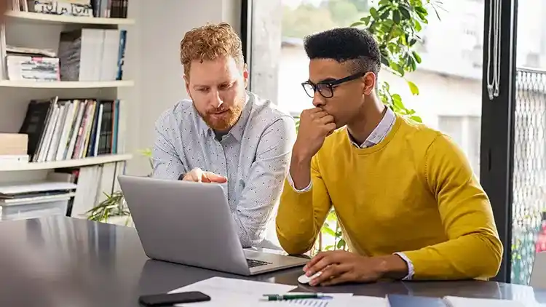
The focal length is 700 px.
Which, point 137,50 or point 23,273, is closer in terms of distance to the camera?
point 23,273

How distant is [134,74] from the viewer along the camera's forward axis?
3576 millimetres

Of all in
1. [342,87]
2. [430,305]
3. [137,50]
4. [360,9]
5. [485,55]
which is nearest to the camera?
[430,305]

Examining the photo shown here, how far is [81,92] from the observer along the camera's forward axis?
3.42 m

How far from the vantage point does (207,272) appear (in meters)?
1.53

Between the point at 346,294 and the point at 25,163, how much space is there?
2082mm

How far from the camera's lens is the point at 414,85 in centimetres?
282

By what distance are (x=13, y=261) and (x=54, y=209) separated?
1.56 metres

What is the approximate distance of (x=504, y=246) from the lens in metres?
2.56

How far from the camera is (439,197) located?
172 centimetres

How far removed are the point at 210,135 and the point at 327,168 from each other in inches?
21.7

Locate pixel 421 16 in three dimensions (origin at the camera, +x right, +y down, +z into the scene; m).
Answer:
(0.59, -0.54, 2.75)

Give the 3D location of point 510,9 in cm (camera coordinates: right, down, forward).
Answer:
(84, -51, 246)

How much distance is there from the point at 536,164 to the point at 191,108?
1.27 m

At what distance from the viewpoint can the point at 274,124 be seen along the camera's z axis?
222cm

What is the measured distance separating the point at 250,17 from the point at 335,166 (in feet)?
5.40

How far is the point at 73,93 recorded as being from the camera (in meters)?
3.38

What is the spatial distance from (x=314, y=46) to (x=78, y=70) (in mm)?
1718

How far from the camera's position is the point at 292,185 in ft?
6.04

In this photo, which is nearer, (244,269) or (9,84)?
(244,269)

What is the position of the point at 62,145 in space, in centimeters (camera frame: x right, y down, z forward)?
(-95, -3, 315)

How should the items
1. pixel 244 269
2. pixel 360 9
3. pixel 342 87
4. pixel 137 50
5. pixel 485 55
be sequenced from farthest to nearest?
pixel 137 50 > pixel 360 9 > pixel 485 55 > pixel 342 87 > pixel 244 269

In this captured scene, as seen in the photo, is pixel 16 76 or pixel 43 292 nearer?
pixel 43 292
